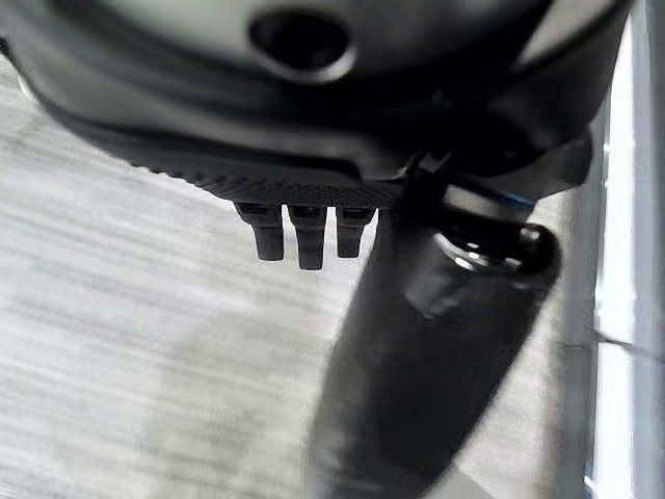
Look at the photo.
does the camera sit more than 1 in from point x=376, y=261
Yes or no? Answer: Yes
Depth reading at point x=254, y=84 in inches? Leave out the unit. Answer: 1.9
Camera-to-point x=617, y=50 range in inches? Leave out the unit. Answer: 2.4
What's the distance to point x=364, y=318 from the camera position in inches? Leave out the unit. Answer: 2.9
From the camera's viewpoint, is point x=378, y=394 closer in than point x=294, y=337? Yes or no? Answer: Yes
